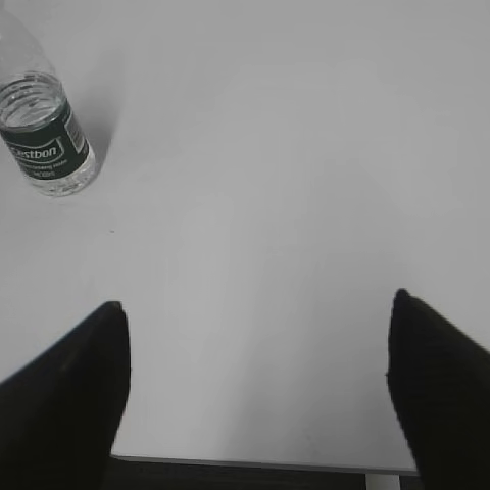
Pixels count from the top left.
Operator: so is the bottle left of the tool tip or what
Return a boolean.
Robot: True
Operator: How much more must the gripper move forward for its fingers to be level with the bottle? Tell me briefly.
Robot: The axial distance from the jaws to the bottle is 262 mm.
